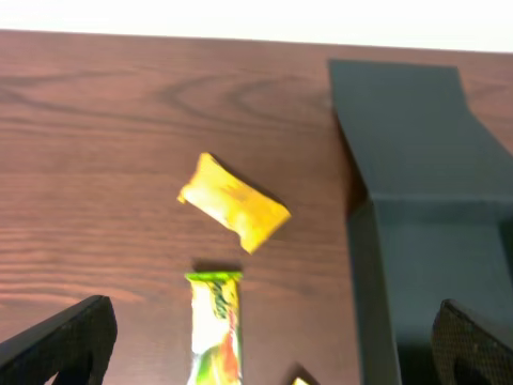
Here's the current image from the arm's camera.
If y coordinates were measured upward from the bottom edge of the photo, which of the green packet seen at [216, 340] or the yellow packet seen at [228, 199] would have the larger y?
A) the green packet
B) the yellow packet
B
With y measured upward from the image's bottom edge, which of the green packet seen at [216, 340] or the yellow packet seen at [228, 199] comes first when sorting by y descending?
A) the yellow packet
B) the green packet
A
